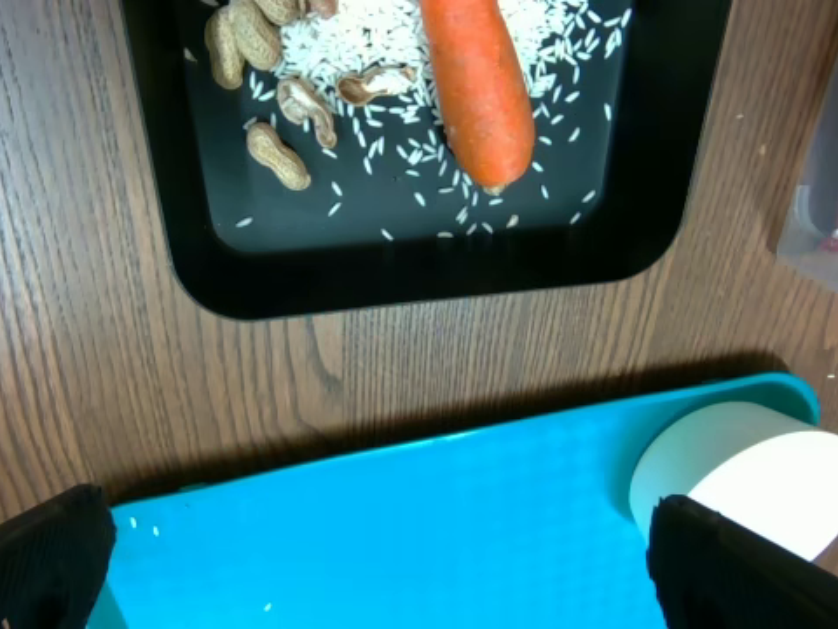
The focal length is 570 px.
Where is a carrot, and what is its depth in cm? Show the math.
Location: (479, 76)
Opposite edges: (440, 99), (524, 83)
Apparent size = sqrt((524 - 440)^2 + (99 - 83)^2) = 86 px
Real size ≈ 2.9 cm
Distance from the camera = focal length * real size / apparent size = 570 * 2.9 / 86 = 19.2 cm
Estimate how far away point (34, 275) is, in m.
0.217
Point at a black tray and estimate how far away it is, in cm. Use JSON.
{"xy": [316, 262], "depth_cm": 22.9}
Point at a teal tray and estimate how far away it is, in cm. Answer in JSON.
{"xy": [463, 530], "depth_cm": 32.3}
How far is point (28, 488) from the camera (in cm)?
25.9
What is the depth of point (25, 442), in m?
0.248
